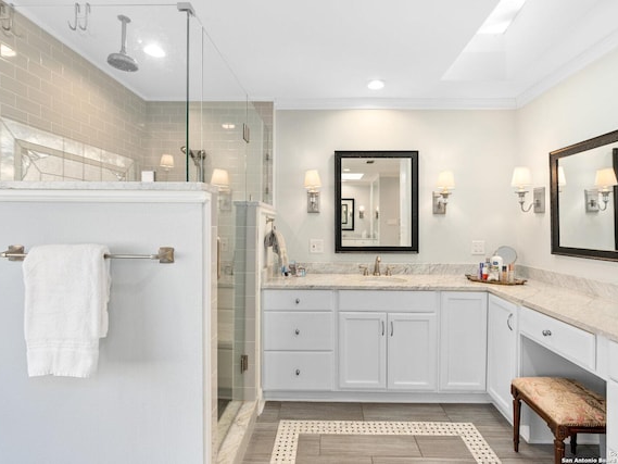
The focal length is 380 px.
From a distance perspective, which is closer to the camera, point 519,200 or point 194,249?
point 194,249

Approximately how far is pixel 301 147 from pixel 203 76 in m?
1.73

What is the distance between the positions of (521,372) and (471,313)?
19.8 inches

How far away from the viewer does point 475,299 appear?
2.66 metres

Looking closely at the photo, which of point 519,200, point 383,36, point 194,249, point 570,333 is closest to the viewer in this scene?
point 194,249

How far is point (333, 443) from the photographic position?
87.9 inches

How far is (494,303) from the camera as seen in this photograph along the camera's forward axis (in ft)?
8.37

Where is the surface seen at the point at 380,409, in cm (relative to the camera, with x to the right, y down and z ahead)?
(51, 125, 266)

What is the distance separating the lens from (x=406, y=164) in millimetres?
3279

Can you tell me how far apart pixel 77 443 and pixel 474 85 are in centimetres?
330

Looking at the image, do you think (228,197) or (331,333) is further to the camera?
(331,333)

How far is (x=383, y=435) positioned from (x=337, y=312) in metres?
0.81

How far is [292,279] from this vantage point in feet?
9.54

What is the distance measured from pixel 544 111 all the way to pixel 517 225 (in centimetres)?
94

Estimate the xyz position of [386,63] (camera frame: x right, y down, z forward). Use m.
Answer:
(0.53, -1.15, 2.56)

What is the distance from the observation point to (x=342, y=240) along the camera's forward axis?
3.29 m

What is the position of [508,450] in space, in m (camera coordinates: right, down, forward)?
(1.15, 1.25, 2.16)

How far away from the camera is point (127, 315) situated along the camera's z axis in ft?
4.91

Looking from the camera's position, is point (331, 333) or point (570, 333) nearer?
point (570, 333)

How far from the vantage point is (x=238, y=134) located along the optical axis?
220cm

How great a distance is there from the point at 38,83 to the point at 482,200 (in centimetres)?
316

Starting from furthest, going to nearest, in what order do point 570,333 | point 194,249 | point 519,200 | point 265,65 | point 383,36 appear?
point 519,200
point 265,65
point 383,36
point 570,333
point 194,249

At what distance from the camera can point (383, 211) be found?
3.25 metres
